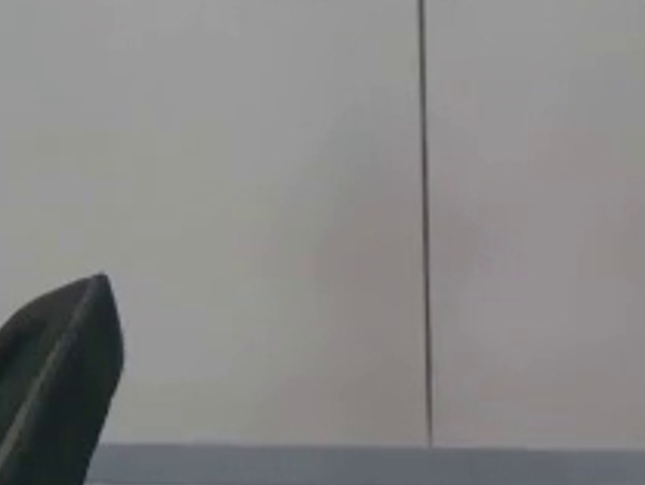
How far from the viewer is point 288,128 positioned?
631 mm

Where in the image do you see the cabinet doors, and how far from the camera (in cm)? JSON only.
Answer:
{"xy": [442, 63], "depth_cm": 59.6}

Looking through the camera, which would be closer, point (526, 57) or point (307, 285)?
point (526, 57)

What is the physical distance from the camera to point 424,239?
0.669 meters

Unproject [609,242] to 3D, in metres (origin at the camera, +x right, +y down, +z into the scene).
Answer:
(0.188, 0.000, 0.652)

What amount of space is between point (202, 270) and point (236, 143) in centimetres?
10.3

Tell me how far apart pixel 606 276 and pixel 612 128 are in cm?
11.3

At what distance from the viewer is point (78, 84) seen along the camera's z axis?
63.0cm

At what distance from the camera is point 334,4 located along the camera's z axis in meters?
0.584

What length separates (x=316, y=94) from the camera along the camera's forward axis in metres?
0.617

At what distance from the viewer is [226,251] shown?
69.0 cm

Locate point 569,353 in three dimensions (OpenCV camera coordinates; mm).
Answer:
(177, 80, 711)

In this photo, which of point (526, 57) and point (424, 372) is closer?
point (526, 57)

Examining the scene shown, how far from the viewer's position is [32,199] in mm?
681

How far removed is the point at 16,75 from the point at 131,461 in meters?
0.403

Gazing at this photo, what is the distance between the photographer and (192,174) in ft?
2.157

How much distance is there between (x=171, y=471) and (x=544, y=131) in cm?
48.6
